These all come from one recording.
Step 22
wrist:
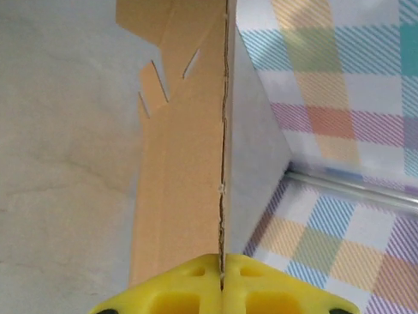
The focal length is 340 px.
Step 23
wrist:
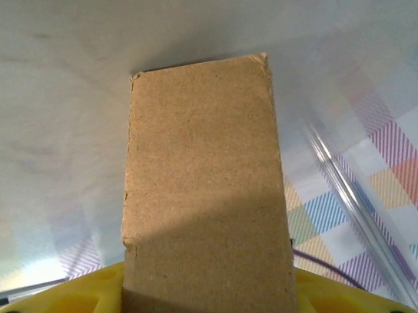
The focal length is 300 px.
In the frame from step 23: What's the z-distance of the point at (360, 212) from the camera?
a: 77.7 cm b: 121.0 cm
a
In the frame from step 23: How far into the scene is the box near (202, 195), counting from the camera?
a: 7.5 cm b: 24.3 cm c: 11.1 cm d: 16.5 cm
a
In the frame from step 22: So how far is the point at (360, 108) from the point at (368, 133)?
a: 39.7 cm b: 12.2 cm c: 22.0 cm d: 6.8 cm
d
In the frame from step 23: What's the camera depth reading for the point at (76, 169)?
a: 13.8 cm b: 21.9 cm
a
